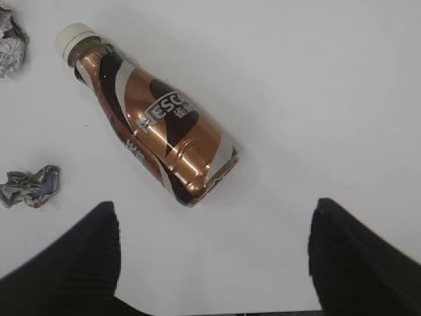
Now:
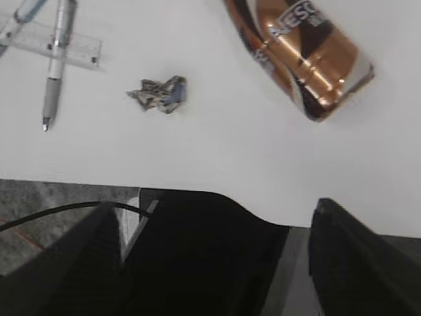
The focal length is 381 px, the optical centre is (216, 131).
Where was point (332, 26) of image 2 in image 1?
[198, 116]
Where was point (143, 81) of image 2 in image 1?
[9, 173]
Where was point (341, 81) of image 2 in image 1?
[207, 167]
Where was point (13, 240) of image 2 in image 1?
out of view
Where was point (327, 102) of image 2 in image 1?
[195, 187]
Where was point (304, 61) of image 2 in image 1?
[172, 148]
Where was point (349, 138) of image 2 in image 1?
[225, 220]
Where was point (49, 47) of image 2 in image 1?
out of view
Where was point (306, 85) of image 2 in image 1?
[174, 172]
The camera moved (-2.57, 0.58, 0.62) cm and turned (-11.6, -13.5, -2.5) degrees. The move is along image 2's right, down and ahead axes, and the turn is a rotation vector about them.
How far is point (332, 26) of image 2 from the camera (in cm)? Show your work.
Match in image 1: (198, 116)
Lens distortion: small
Corrected for the turn = (198, 116) rotated by (11.6, 13.5, 2.5) degrees = (292, 37)
Disparity in x = 292 − 332 = -40 px
Pixels from centre = 292 − 216 = 76 px
Depth = (focal length × move right − pixels from centre × move ahead) ÷ disparity = (381 × (-2.57) − 76 × 0.62) ÷ (-40) = (-979.17 − 47.12) ÷ (-40) = -1026.29 ÷ (-40) = 25.7 cm
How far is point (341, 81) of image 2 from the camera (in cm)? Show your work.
Match in image 1: (207, 167)
Lens distortion: small
Corrected for the turn = (207, 167) rotated by (11.6, 13.5, 2.5) degrees = (298, 91)
Disparity in x = 298 − 341 = -43 px
Pixels from centre = 298 − 216 = 82 px
Depth = (focal length × move right − pixels from centre × move ahead) ÷ disparity = (381 × (-2.57) − 82 × 0.62) ÷ (-43) = (-979.17 − 50.84) ÷ (-43) = -1030.01 ÷ (-43) = 24.0 cm
